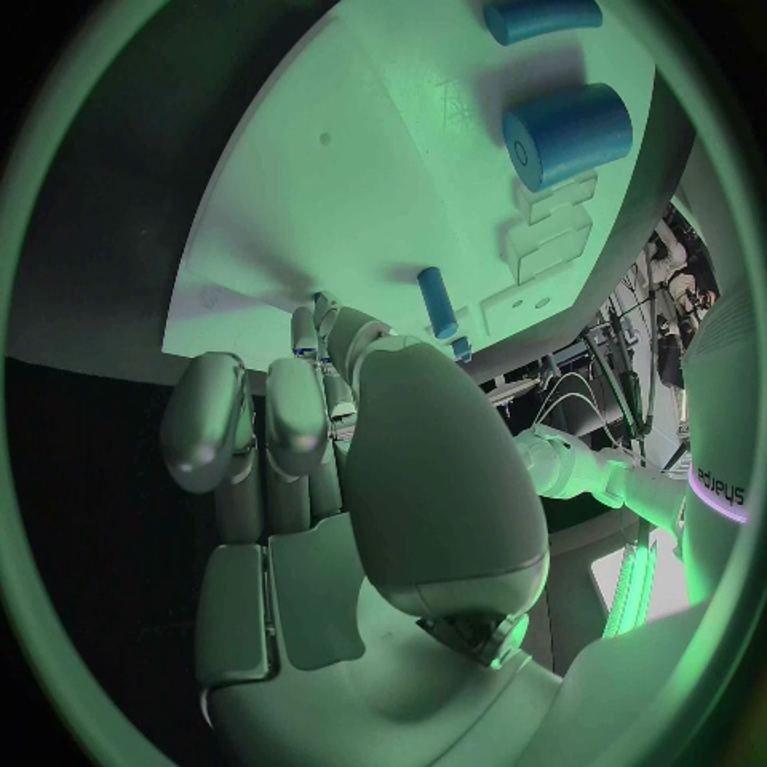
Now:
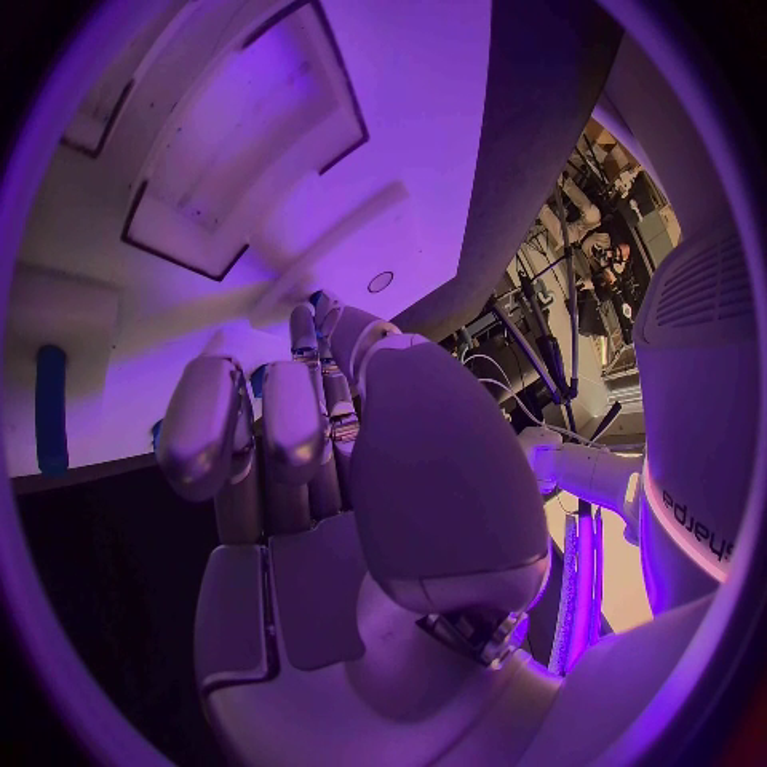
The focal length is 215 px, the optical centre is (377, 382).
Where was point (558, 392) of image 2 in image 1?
[634, 426]
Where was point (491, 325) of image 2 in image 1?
[577, 356]
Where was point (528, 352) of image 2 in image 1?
[612, 384]
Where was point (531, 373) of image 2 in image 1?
[610, 412]
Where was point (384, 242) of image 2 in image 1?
[554, 282]
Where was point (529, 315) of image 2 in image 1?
[616, 351]
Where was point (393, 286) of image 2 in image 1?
[543, 307]
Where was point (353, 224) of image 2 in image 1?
[549, 273]
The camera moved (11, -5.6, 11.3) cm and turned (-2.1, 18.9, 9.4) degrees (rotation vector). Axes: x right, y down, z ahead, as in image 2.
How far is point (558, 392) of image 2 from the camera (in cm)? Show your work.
In image 1: (634, 426)
Lens distortion: too large to triangulate
Depth by eye ≈ 53.3 cm
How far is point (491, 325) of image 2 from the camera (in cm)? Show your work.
In image 1: (577, 356)
Lens distortion: too large to triangulate
Depth by eye ≈ 124.8 cm
